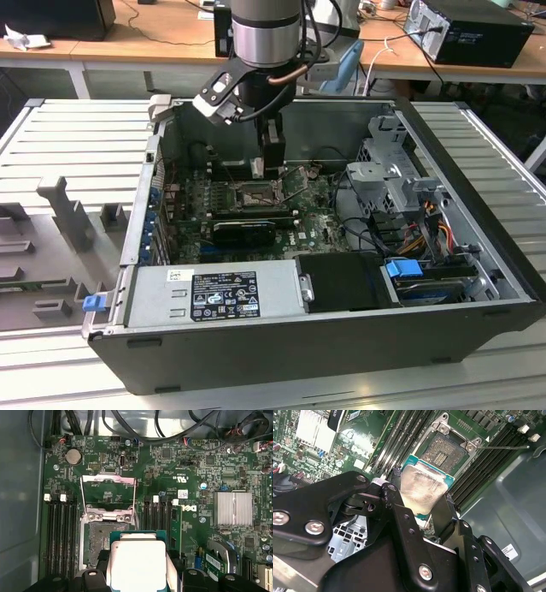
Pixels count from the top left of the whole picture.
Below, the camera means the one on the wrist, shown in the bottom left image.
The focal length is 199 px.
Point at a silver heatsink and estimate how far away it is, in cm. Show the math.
Location: (232, 508)
Endpoints: (214, 508), (252, 508)
Size in the image = 252 - 214 = 38 px
Real size ≈ 4.6 cm
Distance from the camera = focal length * real size / size in the image = 199 * 4.6 / 38 = 24.1 cm
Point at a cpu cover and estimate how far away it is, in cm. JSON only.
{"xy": [109, 479], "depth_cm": 26.2}
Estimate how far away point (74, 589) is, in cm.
10.2
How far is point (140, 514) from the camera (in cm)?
25.8
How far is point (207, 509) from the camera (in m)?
0.26
